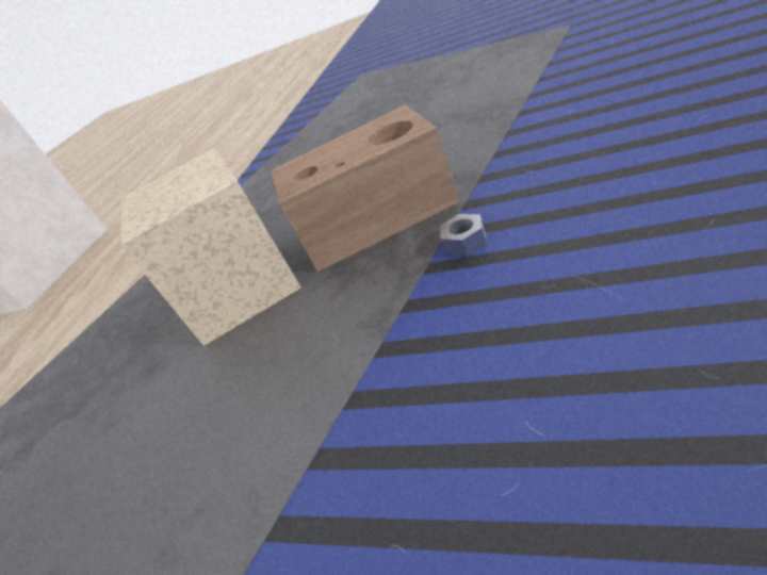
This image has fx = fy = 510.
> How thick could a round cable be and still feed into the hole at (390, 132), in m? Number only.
0.024
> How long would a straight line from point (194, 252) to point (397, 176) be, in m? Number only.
0.104
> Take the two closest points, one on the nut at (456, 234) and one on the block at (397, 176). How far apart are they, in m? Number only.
0.027
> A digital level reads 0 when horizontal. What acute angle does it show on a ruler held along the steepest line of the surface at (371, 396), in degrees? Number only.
0
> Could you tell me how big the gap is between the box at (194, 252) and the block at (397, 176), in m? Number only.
0.012
